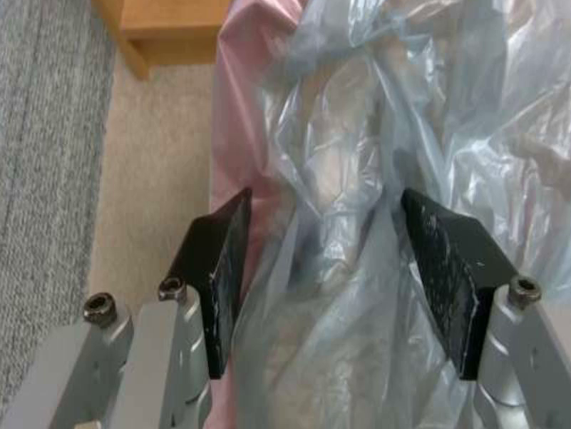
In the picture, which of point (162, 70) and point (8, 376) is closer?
point (8, 376)

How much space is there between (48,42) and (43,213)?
0.572 ft

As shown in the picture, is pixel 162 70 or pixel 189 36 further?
pixel 162 70

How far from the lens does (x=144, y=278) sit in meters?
0.379

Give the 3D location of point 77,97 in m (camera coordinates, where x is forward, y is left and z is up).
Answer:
(0.433, 0.257, 0.108)

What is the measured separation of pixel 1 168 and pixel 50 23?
0.155 m

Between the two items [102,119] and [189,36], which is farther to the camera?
[102,119]

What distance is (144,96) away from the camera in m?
0.427

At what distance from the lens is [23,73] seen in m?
0.440

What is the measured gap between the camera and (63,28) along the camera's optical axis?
0.453 meters

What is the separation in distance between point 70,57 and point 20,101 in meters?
0.070

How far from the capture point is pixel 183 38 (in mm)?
396

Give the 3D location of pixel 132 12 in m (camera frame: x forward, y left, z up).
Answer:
(0.370, 0.163, 0.161)

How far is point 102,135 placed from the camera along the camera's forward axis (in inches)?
16.57

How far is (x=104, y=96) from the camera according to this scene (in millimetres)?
432

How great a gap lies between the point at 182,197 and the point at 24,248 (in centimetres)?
17.8

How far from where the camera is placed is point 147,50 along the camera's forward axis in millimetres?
408

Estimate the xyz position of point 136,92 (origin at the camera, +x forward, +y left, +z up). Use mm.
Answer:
(429, 183, 112)

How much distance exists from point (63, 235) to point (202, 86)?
20.3cm

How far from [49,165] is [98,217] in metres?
0.081

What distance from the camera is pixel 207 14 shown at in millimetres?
365
